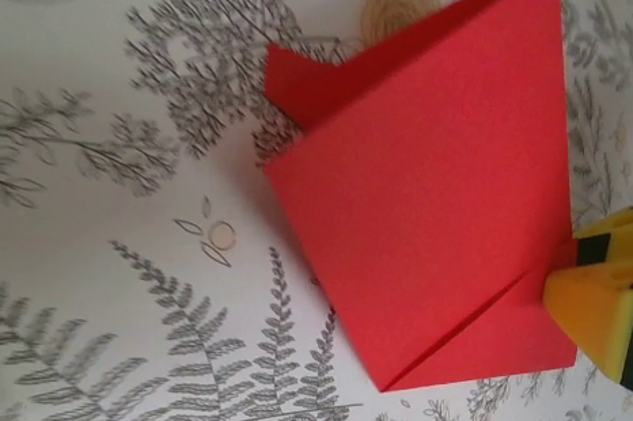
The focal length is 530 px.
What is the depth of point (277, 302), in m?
0.149
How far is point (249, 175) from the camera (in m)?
0.140
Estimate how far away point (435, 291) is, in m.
0.168
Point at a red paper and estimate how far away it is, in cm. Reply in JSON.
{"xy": [423, 189], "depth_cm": 14.9}
